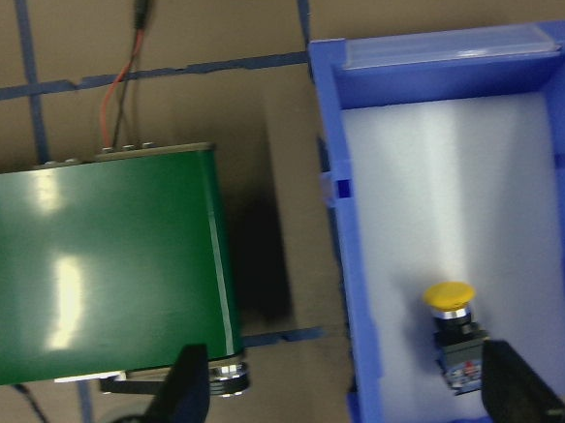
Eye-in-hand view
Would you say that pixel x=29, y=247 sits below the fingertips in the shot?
No.

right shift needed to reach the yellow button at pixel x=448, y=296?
Yes.

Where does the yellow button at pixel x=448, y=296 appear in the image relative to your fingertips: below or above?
Above.

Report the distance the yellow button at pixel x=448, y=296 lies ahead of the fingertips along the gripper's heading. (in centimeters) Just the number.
18.4

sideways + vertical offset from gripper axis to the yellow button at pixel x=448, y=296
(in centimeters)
right 9.5 and down 4.1

